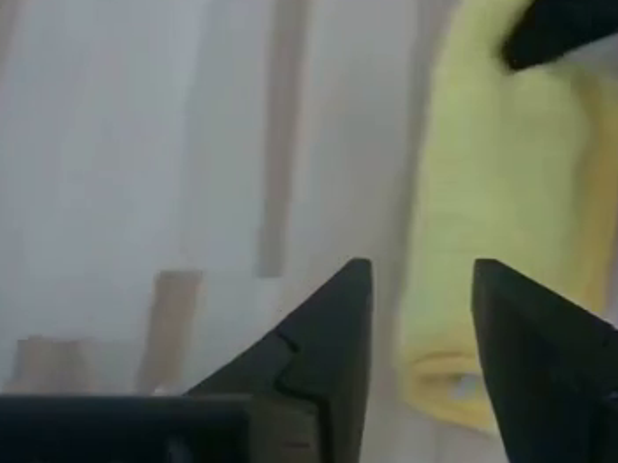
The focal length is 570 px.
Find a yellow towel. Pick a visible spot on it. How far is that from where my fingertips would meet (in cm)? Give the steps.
Where the fingertips would meet: at (419, 279), depth ≈ 10.9 cm
Yellow towel: at (520, 171), depth ≈ 21.3 cm
Forward = object depth − fingertip depth = 21.3 − 10.9 = 10.4 cm
Right of the fingertips ≈ 4.8 cm
Down from the fingertips ≈ -2.2 cm
Straight-line distance = √(forward² + right² + down²) = √(10.4² + 4.8² + (-2.2)²) = 11.7 cm
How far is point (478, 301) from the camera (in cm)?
9.8
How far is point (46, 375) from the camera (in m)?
0.189
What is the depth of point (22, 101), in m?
0.220
